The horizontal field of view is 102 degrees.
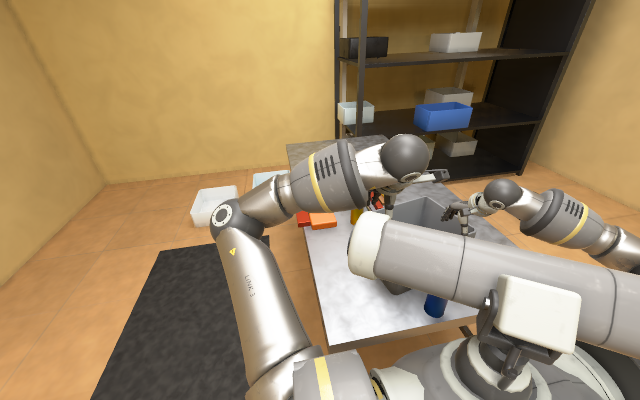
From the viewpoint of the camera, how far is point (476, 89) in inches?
144.42

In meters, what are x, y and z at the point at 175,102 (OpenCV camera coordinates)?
(-1.691, -1.141, 3.068)

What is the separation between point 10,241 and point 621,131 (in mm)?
5617

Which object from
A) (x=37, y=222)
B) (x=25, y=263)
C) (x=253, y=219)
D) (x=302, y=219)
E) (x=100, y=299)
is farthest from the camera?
(x=37, y=222)

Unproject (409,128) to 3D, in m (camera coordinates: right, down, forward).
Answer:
(0.948, -0.758, 2.777)

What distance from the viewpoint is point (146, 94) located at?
2.972 meters

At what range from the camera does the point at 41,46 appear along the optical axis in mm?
2594

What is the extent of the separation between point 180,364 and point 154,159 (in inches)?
107.13

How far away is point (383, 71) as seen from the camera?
3.313 metres

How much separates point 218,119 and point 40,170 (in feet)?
5.747

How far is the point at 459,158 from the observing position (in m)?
3.512

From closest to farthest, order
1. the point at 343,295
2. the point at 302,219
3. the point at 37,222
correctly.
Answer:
the point at 343,295, the point at 302,219, the point at 37,222

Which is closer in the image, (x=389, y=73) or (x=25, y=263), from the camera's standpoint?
(x=25, y=263)

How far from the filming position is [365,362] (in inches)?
58.10

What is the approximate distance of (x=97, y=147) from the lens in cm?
316.8

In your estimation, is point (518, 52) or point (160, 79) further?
point (160, 79)

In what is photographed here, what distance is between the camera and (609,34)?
257.2cm

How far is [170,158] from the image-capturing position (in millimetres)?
3395

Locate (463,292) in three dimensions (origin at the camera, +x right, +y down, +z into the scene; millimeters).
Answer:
(140, 91, 256)

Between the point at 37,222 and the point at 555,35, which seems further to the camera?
the point at 555,35

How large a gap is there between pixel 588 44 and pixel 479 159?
1.488 metres

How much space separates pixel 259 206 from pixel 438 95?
3388mm

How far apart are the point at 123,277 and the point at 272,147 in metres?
2.195
